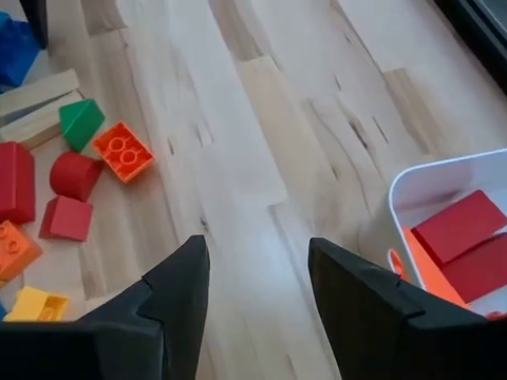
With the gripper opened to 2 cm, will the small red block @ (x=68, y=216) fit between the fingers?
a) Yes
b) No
b) No
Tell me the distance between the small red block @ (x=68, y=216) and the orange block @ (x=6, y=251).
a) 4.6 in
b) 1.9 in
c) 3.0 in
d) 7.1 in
b) 1.9 in
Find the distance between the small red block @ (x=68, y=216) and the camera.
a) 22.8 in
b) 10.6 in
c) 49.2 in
b) 10.6 in
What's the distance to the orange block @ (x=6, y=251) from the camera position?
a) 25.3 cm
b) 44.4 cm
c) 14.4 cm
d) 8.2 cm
a) 25.3 cm
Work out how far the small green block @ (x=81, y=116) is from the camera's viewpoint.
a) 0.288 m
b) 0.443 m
a) 0.288 m
